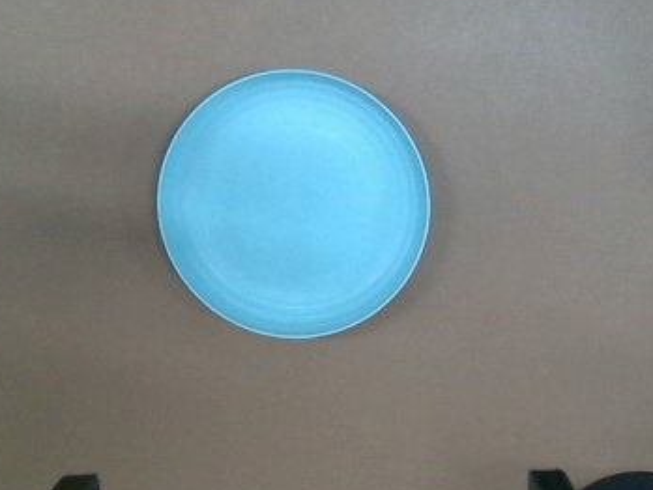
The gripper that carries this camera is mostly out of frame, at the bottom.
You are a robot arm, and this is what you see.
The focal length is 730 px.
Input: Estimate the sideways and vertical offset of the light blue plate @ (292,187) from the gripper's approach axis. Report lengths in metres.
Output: The in-plane displacement from the gripper axis to the light blue plate @ (292,187) amounts to 0.040 metres to the left and 0.038 metres up.
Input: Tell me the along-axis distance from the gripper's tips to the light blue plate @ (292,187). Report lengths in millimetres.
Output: Along the gripper's pointing direction, the light blue plate @ (292,187) lies ahead of the fingertips by 390 millimetres.
